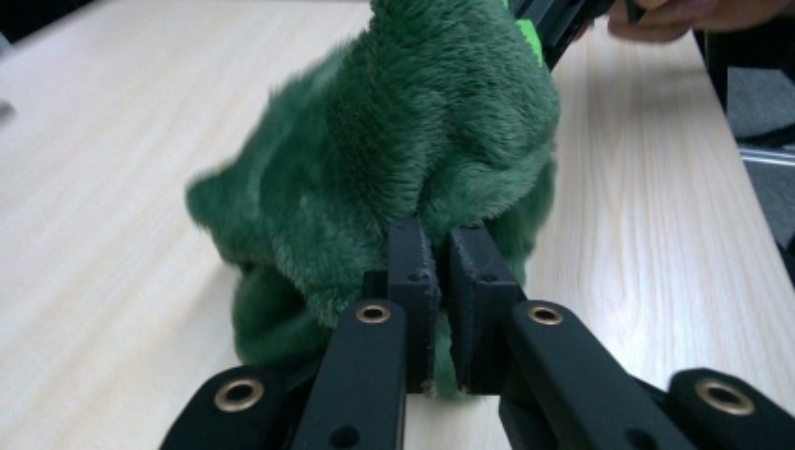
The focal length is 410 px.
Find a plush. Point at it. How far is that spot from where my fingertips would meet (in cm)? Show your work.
Where the fingertips would meet: at (432, 252), depth ≈ 11.4 cm
Plush: at (404, 132), depth ≈ 9.4 cm
Forward = object depth - fingertip depth = 9.4 - 11.4 = -2.0 cm
Right of the fingertips ≈ -0.8 cm
Down from the fingertips ≈ -2.9 cm
Total distance = √(forward² + right² + down²) = √((-2.0)² + (-0.8)² + (-2.9)²) = 3.6 cm
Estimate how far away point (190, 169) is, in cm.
25.2
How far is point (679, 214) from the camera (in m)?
0.20
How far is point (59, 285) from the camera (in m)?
0.20
